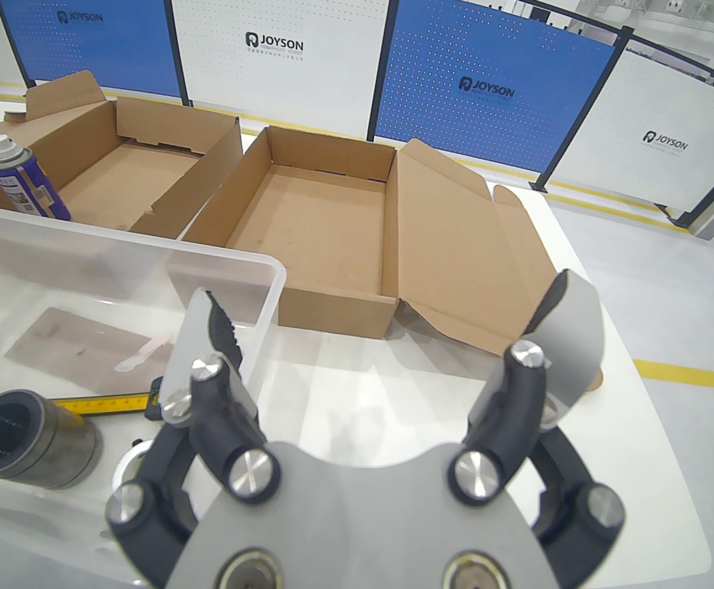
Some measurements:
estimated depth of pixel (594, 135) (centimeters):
200.5
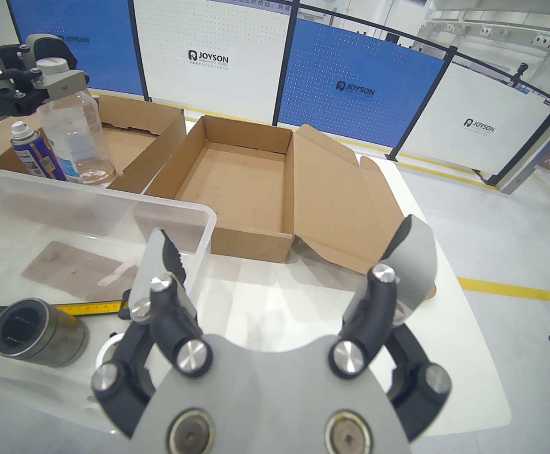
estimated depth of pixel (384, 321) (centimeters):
6.0
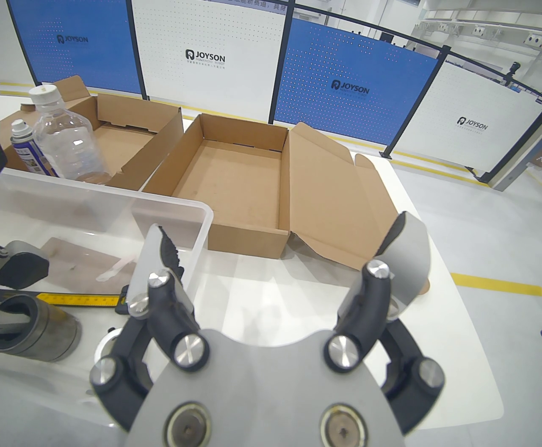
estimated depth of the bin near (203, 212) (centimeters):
24.1
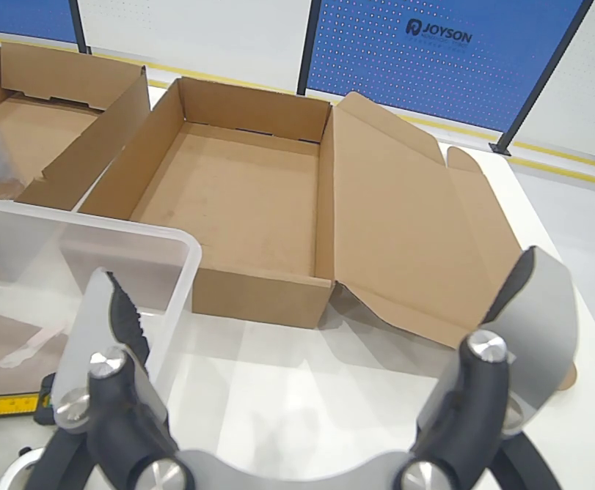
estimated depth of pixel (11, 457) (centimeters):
21.4
